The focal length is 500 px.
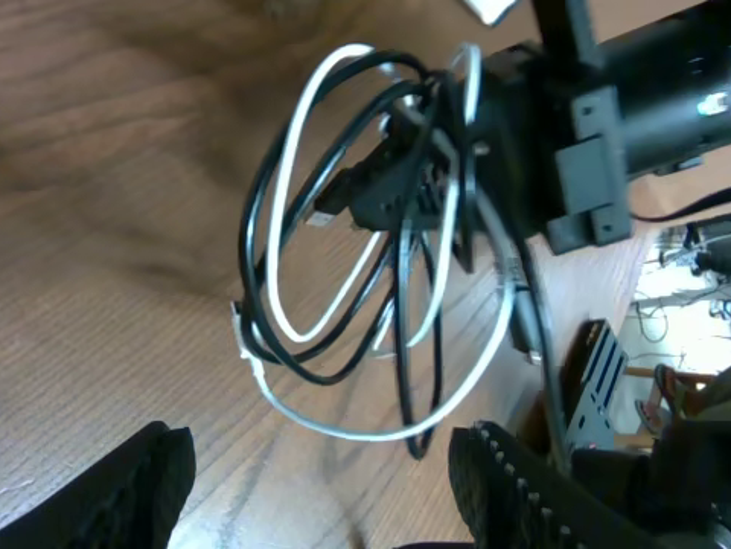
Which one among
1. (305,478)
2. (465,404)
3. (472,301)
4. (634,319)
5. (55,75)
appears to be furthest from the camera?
(634,319)

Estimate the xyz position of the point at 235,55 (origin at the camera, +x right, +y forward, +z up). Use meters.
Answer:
(-0.087, 0.323, 0.146)

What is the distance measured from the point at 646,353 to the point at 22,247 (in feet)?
9.77

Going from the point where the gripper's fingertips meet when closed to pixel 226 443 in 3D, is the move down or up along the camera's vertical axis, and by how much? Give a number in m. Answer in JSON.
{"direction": "down", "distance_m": 0.060}

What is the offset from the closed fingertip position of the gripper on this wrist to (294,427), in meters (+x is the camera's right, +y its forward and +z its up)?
(-0.035, 0.208, -0.061)

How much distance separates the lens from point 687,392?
1.99 metres

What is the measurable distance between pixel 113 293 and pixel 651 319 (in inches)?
119.57

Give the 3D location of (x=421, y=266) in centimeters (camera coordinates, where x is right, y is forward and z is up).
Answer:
(4.4, 41.0, 0.7)

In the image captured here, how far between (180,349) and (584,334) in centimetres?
47.0

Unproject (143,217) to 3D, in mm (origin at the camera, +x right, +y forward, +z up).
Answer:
(-122, 262, 31)

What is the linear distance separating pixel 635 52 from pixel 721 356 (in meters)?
3.23

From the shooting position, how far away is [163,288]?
26.3 centimetres

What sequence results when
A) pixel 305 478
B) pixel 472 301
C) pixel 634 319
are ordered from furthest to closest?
pixel 634 319 > pixel 472 301 > pixel 305 478

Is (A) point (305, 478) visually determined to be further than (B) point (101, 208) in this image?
Yes

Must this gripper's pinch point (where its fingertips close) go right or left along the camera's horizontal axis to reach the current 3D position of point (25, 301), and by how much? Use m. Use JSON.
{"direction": "left", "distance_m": 0.150}

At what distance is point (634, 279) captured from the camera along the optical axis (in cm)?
70.9

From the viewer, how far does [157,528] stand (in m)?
0.08

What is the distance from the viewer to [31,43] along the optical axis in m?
0.24

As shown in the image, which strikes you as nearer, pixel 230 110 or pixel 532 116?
pixel 532 116

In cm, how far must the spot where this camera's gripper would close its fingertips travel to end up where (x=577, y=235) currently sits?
14.3

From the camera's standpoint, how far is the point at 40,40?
0.24 metres

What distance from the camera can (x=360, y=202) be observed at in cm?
22.4

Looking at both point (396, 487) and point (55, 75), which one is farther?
point (396, 487)

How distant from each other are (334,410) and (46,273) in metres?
0.19

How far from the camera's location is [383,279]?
375 millimetres

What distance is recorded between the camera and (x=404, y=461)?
0.36 meters

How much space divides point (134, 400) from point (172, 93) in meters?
0.18
